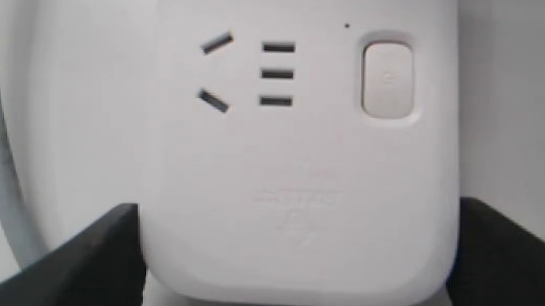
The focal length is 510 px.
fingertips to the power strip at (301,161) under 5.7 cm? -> yes
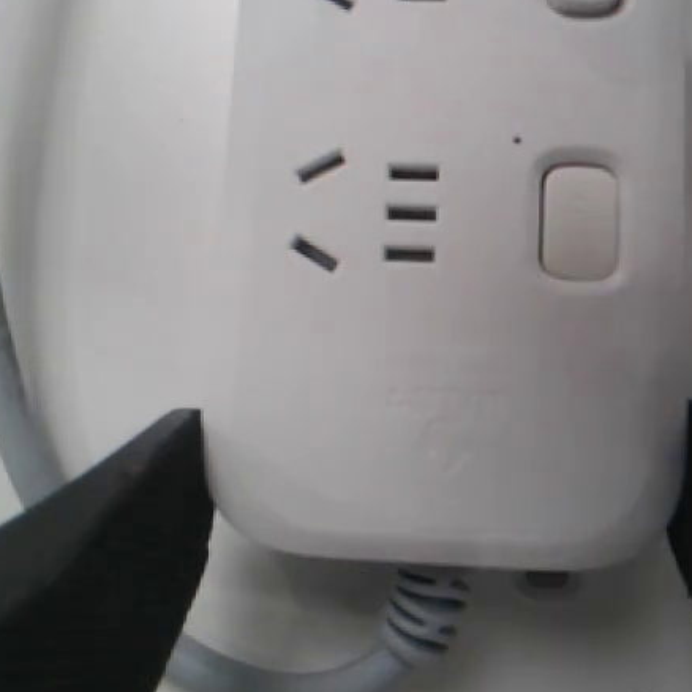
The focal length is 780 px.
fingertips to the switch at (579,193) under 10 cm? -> yes
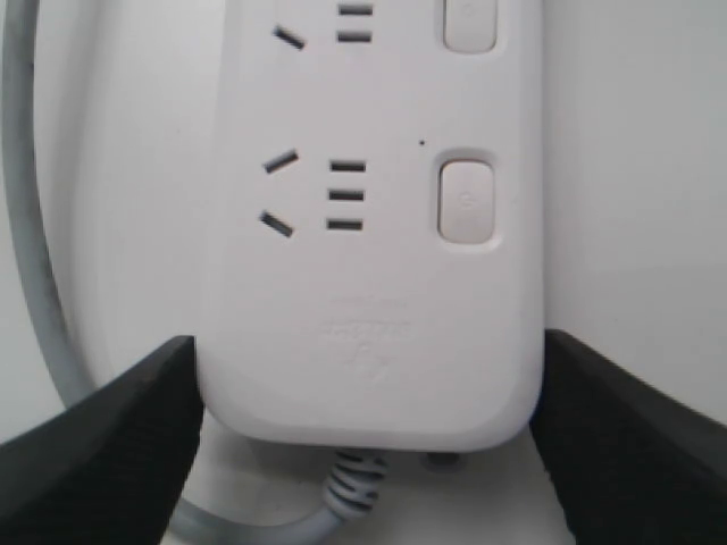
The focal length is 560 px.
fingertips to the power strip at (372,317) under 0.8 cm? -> no
